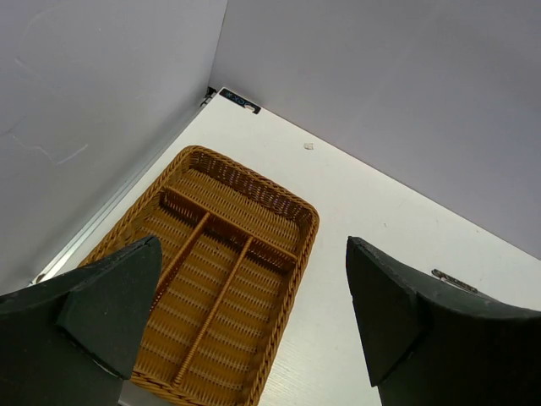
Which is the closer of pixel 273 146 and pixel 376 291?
pixel 376 291

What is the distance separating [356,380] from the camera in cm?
54.4

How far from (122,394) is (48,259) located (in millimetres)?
503

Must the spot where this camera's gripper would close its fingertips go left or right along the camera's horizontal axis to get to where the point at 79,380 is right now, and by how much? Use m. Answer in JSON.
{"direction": "left", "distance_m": 0.043}

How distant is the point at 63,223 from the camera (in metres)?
0.52

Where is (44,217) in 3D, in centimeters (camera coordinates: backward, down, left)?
(-46.0, 1.6, 30.8)

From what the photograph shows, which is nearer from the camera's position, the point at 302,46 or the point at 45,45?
the point at 45,45

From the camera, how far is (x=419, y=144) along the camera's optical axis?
0.79 metres

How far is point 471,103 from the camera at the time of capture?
27.04 inches

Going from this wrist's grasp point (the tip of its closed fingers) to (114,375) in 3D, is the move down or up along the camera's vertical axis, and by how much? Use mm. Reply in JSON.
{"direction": "down", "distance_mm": 38}

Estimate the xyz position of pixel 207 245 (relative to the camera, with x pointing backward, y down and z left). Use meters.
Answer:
(-0.585, 0.069, 0.100)

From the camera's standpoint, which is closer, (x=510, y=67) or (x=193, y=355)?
(x=193, y=355)

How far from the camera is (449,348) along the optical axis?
0.211 ft

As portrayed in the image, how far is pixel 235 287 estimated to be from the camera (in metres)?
0.56

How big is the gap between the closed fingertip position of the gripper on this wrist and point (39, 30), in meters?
0.32

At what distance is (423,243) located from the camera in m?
0.78

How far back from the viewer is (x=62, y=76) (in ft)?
1.19

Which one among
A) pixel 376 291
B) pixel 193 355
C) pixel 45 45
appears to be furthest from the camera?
pixel 193 355

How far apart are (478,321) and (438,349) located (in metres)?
0.02

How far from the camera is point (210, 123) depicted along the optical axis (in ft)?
2.53

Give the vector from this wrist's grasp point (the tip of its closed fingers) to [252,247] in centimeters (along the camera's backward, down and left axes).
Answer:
(-43.4, 5.5, 1.5)

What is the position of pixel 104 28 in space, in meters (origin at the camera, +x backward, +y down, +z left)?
(-0.389, -0.211, 0.189)

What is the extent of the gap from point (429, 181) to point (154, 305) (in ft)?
2.37

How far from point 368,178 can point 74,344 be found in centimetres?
83.1

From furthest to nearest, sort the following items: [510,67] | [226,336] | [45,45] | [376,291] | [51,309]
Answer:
1. [510,67]
2. [226,336]
3. [45,45]
4. [376,291]
5. [51,309]

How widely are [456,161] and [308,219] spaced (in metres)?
0.42

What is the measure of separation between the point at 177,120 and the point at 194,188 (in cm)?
22.6
